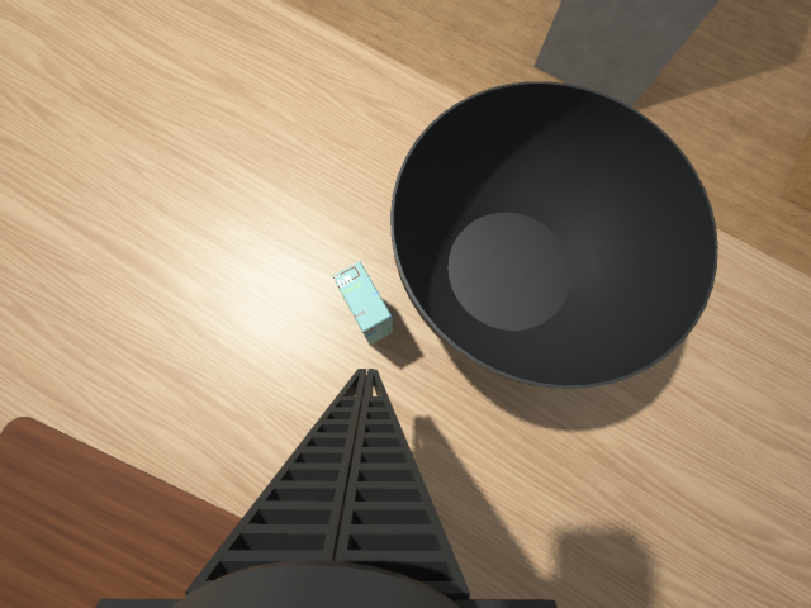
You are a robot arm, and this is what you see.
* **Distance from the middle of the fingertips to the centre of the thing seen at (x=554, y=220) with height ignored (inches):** 5.0 inches
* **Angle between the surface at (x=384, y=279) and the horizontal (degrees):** 0°
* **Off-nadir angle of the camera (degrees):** 13°
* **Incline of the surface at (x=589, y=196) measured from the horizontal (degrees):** 57°
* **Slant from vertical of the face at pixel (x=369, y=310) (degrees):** 90°
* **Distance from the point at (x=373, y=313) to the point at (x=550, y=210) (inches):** 6.4 inches
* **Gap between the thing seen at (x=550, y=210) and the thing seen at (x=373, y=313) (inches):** 0.5 inches
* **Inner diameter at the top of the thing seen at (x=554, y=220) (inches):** 6.8 inches
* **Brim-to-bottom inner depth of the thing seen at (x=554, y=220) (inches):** 3.3 inches
